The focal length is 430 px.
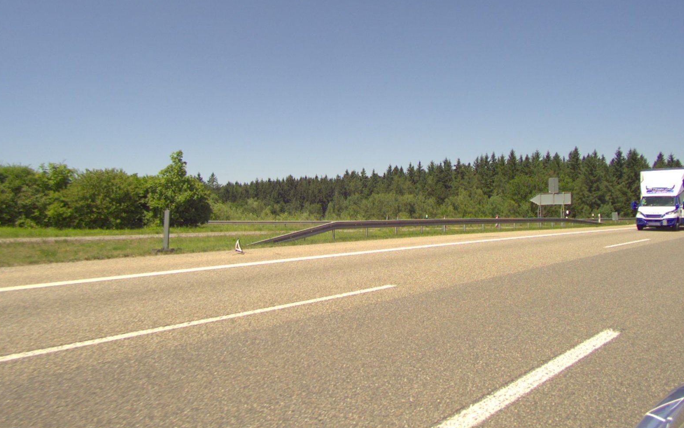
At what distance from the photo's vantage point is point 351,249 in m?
13.8

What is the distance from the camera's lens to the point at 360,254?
12439 millimetres

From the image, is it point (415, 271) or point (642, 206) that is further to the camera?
point (642, 206)

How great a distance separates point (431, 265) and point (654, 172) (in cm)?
2701

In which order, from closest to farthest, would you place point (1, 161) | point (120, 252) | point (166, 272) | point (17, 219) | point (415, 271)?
1. point (166, 272)
2. point (415, 271)
3. point (120, 252)
4. point (17, 219)
5. point (1, 161)

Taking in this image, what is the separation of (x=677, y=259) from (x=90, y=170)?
87.4 ft

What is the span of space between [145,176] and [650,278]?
87.5ft

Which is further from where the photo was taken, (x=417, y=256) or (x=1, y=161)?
(x=1, y=161)

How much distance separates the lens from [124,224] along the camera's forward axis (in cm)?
2559

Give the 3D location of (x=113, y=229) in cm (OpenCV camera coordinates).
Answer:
(-1290, 88, 2376)

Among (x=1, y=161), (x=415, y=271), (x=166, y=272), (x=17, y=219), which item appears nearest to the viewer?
(x=166, y=272)

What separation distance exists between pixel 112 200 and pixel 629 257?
25280 mm

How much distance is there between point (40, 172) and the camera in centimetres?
2489

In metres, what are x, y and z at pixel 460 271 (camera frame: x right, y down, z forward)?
(2.49, 1.18, 9.41)

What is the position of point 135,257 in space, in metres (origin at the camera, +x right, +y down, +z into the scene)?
(-5.54, 1.12, 11.34)

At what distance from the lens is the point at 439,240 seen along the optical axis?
58.1ft

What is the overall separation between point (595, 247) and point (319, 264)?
10263 millimetres

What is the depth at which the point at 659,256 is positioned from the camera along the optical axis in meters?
12.8

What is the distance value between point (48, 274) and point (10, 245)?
776cm

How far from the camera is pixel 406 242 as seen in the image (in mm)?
16491

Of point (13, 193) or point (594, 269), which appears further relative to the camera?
point (13, 193)

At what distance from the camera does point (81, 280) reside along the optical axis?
7.79 m

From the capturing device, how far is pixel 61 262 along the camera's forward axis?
10.1 metres
